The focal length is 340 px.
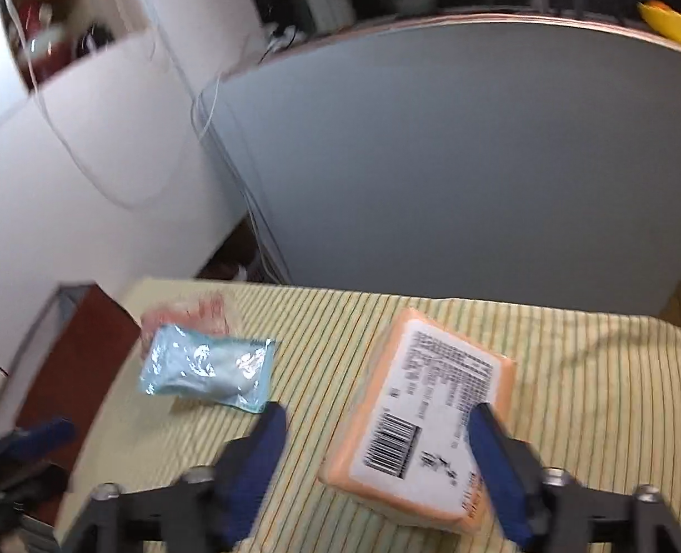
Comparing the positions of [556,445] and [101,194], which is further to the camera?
[101,194]

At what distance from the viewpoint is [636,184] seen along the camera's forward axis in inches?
15.03

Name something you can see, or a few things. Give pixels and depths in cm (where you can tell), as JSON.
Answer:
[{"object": "yellow striped cloth", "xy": [624, 410], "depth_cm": 16.4}, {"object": "white wall", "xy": [69, 167]}]

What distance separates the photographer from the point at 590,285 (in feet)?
1.844

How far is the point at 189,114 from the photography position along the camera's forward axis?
0.628 m

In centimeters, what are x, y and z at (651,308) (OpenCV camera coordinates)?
(66.9, 4.6, 50.9)

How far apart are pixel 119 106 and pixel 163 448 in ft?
1.910

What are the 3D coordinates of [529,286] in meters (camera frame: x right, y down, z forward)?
(0.397, 0.012, 0.644)

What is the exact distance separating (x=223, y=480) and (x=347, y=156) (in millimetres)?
612

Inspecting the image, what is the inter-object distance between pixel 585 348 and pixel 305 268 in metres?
0.780

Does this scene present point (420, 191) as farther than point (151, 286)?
Yes

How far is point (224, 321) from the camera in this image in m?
0.338

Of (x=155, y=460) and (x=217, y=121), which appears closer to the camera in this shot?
(x=155, y=460)

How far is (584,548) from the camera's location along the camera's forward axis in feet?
0.124

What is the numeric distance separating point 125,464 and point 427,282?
692 mm

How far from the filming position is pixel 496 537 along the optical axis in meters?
0.144

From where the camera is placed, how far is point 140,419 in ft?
0.993

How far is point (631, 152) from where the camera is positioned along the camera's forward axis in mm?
355
